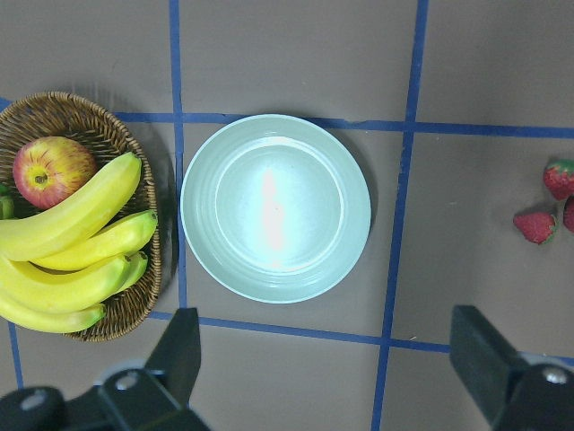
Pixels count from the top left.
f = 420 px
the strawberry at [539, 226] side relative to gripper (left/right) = Right.
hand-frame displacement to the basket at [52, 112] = 272 mm left, 85 mm up, 297 mm forward.
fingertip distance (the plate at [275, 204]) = 291 mm.
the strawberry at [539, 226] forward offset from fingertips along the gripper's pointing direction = 236 mm.
